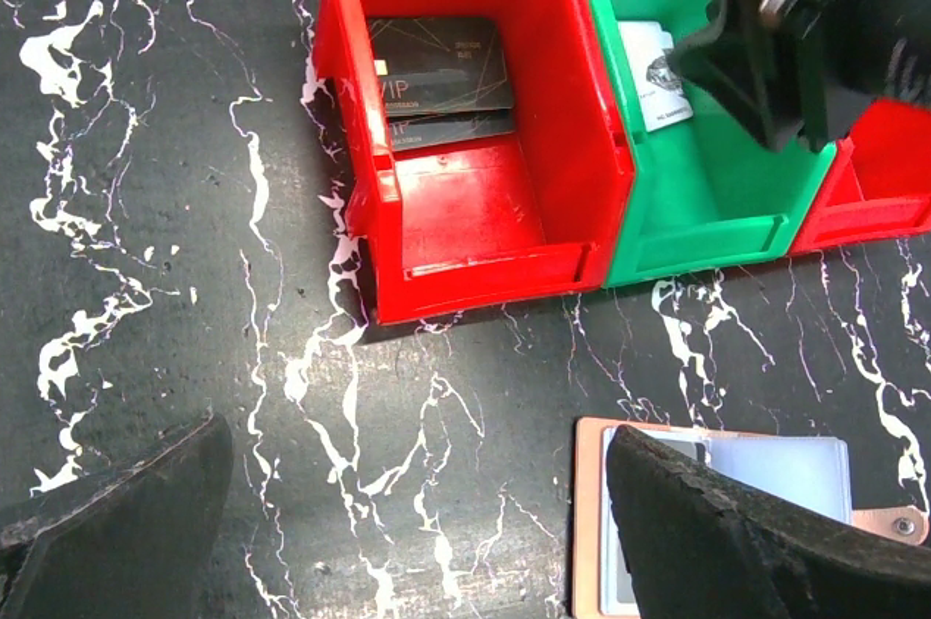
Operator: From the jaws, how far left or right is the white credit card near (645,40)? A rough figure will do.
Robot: 14 cm right
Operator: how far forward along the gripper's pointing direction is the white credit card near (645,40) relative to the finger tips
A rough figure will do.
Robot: about 32 cm
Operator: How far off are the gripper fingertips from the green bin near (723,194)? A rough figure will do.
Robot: about 31 cm
